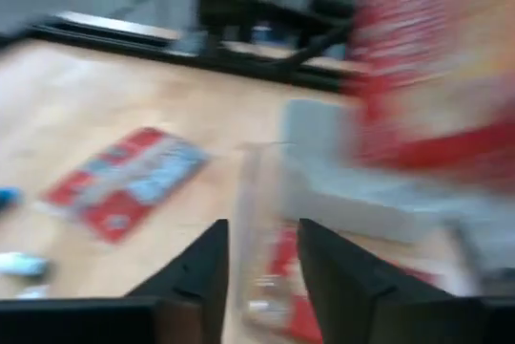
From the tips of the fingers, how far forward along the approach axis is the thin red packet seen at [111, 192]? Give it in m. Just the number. 0.205
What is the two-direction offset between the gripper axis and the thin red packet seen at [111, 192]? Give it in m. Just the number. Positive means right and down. (-0.141, 0.074)
